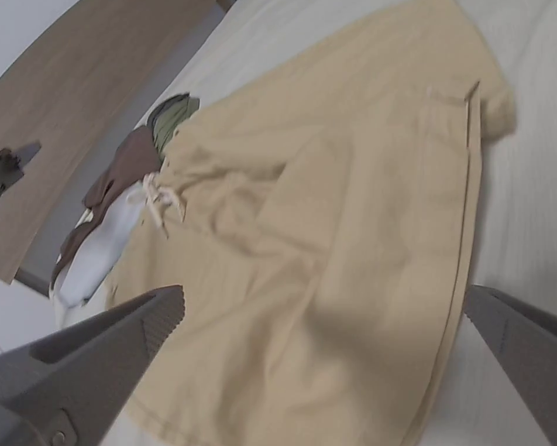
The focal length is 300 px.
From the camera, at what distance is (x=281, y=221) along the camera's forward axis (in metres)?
0.210

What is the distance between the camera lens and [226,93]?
518 millimetres

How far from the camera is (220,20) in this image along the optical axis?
1.185m

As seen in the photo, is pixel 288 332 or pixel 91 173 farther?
pixel 91 173

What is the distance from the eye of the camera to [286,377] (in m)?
0.175

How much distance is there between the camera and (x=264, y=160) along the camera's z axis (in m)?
0.241

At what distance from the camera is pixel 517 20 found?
5.79 inches

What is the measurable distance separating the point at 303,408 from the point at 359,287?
77 millimetres

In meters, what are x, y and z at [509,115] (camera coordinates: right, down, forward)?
(0.119, -0.049, 0.122)

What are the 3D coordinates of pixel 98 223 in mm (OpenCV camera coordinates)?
(-343, 16, 555)

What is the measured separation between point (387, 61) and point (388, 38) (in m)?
0.037

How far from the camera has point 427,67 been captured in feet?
0.613

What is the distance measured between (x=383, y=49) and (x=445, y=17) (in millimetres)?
64

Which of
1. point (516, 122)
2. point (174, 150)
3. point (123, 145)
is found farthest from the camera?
point (123, 145)

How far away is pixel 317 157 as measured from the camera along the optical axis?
0.641 ft

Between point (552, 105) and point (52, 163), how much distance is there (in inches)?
46.03

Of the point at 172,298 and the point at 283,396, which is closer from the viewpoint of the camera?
the point at 172,298

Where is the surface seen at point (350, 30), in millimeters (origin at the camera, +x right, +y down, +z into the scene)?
(81, -219, 296)

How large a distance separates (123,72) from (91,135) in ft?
0.858

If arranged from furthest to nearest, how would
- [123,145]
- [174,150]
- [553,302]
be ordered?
[123,145], [174,150], [553,302]

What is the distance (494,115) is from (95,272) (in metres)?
0.569

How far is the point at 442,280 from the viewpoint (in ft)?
0.414

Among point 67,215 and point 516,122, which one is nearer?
point 516,122
